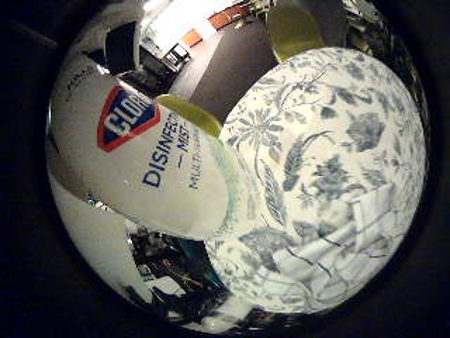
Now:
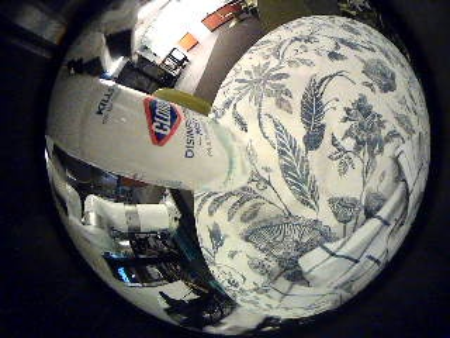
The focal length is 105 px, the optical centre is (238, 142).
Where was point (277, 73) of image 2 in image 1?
[274, 124]
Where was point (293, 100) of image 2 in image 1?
[281, 153]
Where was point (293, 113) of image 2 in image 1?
[279, 163]
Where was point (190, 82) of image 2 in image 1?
[190, 81]
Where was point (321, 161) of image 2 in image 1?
[291, 198]
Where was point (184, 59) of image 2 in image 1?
[186, 56]
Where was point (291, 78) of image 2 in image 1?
[284, 132]
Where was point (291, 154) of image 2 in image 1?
[273, 191]
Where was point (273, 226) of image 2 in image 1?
[258, 232]
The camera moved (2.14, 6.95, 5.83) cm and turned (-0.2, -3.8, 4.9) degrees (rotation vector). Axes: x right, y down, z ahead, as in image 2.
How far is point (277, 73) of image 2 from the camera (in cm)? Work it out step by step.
Match in image 1: (274, 124)
Lens distortion: too large to triangulate
Depth ~ 15.1 cm
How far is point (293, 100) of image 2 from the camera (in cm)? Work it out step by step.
Match in image 1: (281, 153)
Lens distortion: too large to triangulate
Depth ~ 12.9 cm
